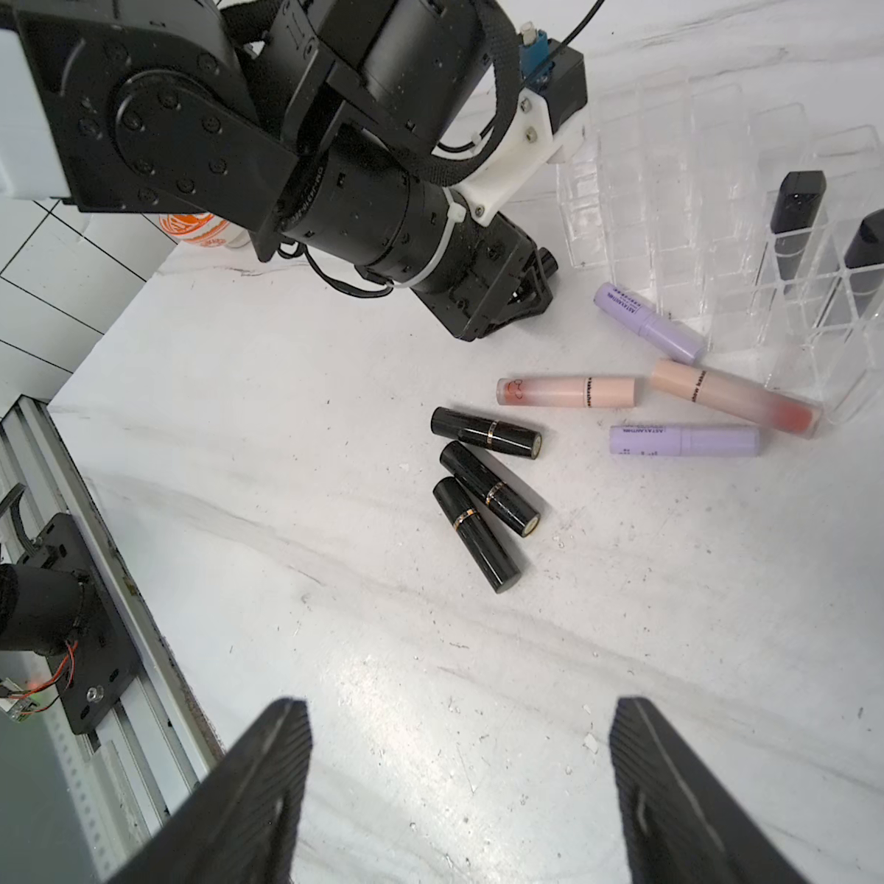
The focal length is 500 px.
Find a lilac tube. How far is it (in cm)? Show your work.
Location: (678, 342)
Edges: (596, 294), (700, 355)
Size in the image = sqrt((700 - 596)^2 + (355 - 294)^2) = 121 px
Real size ≈ 7.8 cm
Depth = focal length * real size / size in the image = 500 * 7.8 / 121 = 32.2 cm
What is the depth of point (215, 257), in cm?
55.7
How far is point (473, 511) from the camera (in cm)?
32.5
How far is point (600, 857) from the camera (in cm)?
25.4
